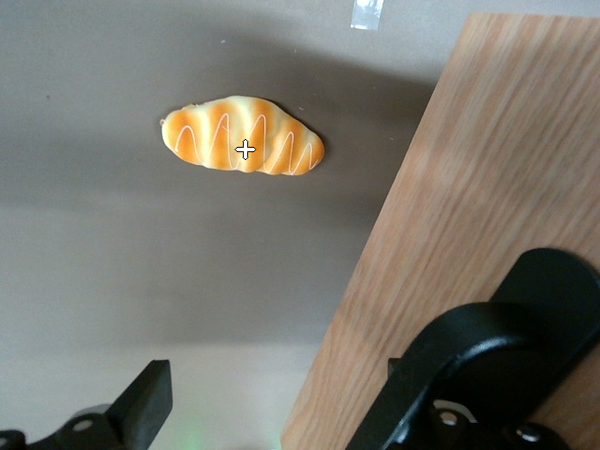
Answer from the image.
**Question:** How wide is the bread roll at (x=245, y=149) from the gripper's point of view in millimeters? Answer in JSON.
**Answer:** {"answer_mm": 60}

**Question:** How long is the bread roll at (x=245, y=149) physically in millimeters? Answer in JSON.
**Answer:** {"answer_mm": 134}

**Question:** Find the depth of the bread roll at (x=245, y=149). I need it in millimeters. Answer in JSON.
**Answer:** {"answer_mm": 291}

